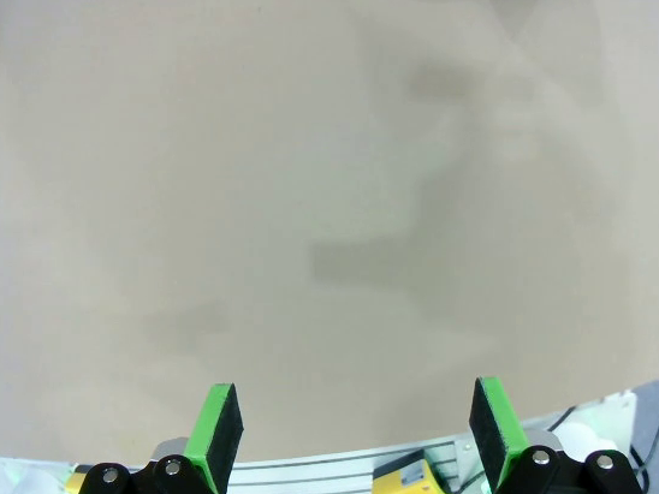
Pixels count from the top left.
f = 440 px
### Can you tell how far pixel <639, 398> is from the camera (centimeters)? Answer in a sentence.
The estimated depth of pixel <639, 398> from the camera is 121.3 cm.

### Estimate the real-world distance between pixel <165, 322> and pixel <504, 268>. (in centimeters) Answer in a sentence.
distance from pixel <165, 322> to pixel <504, 268> is roughly 25.2 cm

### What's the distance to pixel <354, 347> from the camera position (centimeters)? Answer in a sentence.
Pixel <354, 347> has a depth from the camera of 30.5 cm.

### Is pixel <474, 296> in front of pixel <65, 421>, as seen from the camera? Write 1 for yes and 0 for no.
1

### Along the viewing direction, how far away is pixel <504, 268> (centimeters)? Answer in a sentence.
The camera is separated from pixel <504, 268> by 27.9 cm.

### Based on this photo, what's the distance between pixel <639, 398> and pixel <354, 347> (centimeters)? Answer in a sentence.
A straight line from pixel <639, 398> to pixel <354, 347> would be 149.0 cm long.

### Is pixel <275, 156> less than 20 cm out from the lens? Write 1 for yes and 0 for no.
0

